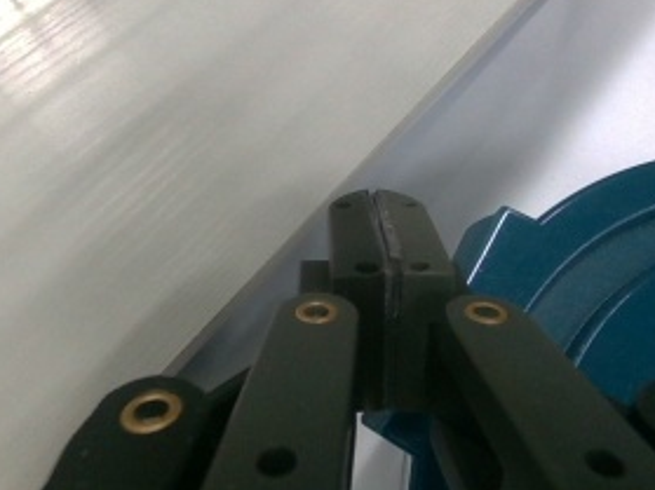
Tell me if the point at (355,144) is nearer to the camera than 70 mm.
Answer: no
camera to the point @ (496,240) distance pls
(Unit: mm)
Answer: roughly 94 mm
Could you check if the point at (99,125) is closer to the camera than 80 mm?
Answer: no
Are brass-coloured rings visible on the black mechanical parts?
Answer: Yes, brass-coloured rings are visible on the black parts.
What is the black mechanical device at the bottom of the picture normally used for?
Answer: It is normally used for grasping and holding objects.
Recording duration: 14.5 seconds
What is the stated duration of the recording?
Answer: The stated duration of the recording is 14.5 seconds.
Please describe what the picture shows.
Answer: The picture shows a black gripper with its fingers closed, with a dark teal object with a curved outline to the right and a pale grey surface with a straight edge to the upper left.
